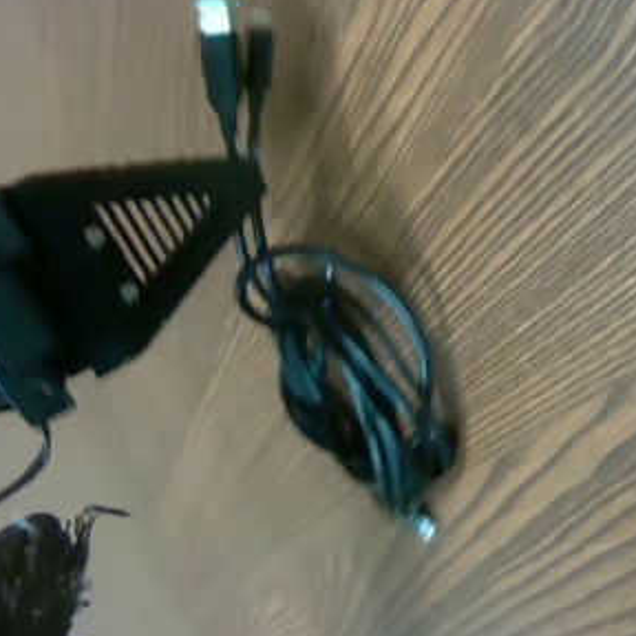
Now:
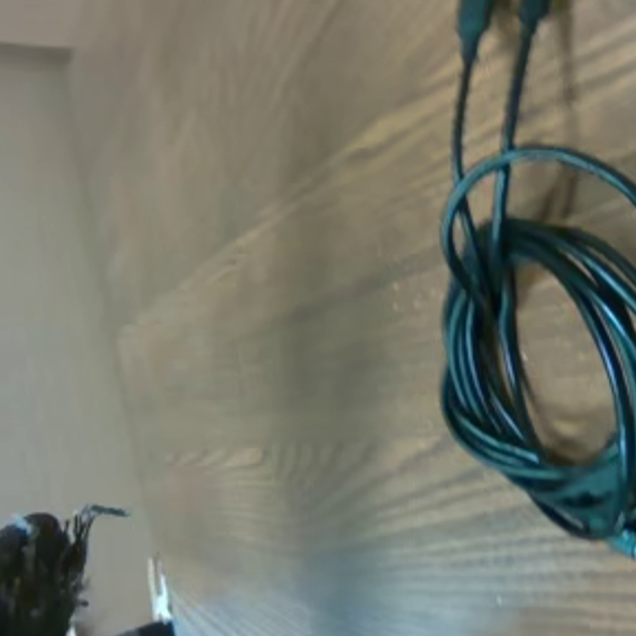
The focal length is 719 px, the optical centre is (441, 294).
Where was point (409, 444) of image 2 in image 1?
[382, 538]
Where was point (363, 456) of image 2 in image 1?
[354, 563]
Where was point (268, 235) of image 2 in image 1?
[225, 376]
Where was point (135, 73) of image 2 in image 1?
hidden
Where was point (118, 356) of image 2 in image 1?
[162, 539]
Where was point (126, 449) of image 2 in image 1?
[191, 630]
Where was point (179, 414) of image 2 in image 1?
[219, 578]
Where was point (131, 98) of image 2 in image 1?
hidden
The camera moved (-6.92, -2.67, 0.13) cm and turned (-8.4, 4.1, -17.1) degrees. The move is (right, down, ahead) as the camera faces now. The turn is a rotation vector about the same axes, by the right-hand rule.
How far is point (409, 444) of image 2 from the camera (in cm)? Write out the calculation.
Match in image 1: (382, 538)
Lens distortion: small
Corrected for the turn = (382, 538) rotated by (8.4, -4.1, 17.1) degrees = (281, 394)
Parallax in x = 281 - 409 = -128 px
Pixels from centre = 281 - 441 = -160 px
Depth = (focal length * move right - pixels from centre * move ahead) / parallax = (719 * (-6.92) - (-160) * 0.13) / (-128) = (-4975.48 - (-20.8)) / (-128) = -4954.68 / (-128) = 38.7 cm
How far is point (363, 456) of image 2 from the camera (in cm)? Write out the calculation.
Match in image 1: (354, 563)
Lens distortion: small
Corrected for the turn = (354, 563) rotated by (8.4, -4.1, 17.1) degrees = (248, 409)
Parallax in x = 248 - 363 = -115 px
Pixels from centre = 248 - 441 = -193 px
Depth = (focal length * move right - pixels from centre * move ahead) / parallax = (719 * (-6.92) - (-193) * 0.13) / (-115) = (-4975.48 - (-25.09)) / (-115) = -4950.39 / (-115) = 43.0 cm
